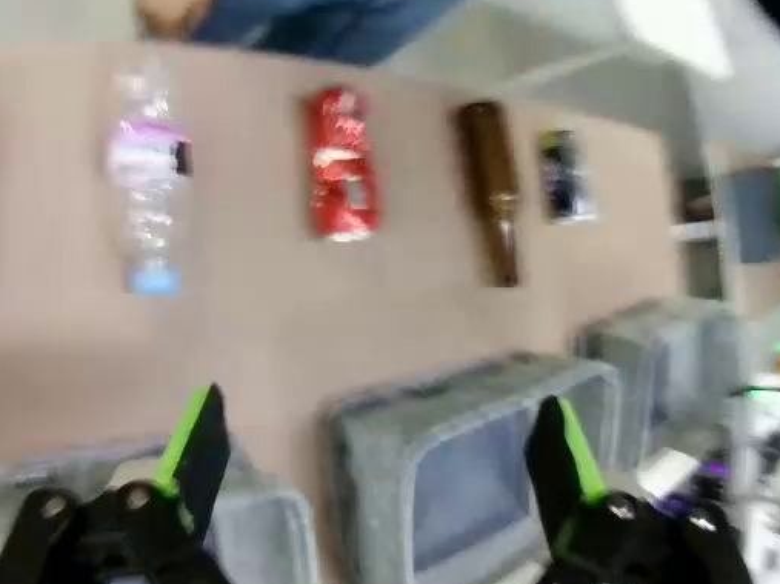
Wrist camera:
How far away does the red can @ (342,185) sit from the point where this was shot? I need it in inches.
about 17.4 in

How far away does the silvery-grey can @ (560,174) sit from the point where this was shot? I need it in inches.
about 24.5 in

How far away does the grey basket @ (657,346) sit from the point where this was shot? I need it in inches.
about 22.1 in

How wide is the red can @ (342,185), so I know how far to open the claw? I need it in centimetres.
about 4.9 cm

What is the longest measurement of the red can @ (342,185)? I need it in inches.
about 5.1 in

